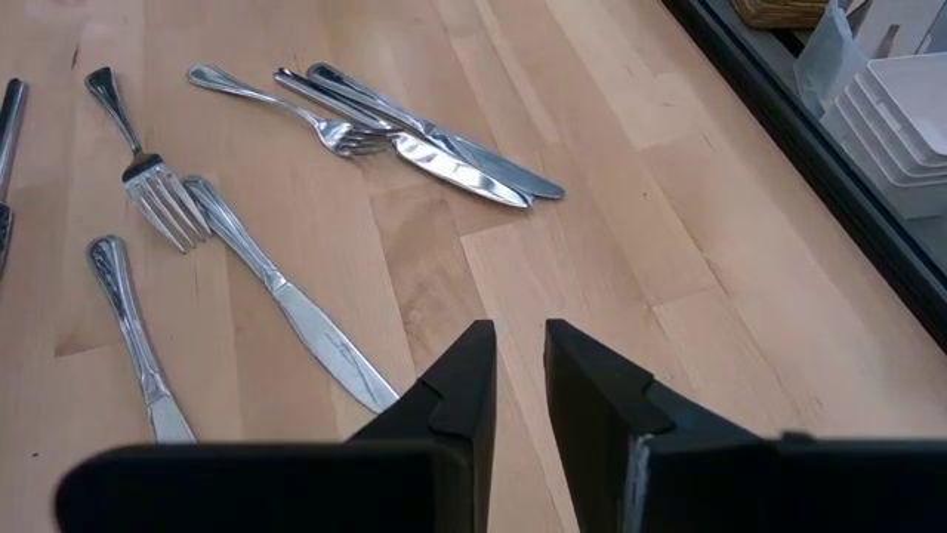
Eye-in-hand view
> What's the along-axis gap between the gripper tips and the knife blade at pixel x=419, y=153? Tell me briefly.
The knife blade at pixel x=419, y=153: 0.240 m.
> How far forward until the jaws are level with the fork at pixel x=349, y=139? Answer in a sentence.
It's 0.249 m.
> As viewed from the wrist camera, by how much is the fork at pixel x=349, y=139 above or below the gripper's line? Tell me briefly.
0.017 m up relative to the gripper axis.
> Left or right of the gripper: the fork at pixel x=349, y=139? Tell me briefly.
Left.
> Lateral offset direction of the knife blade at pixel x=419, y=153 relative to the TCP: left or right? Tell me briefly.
Left.
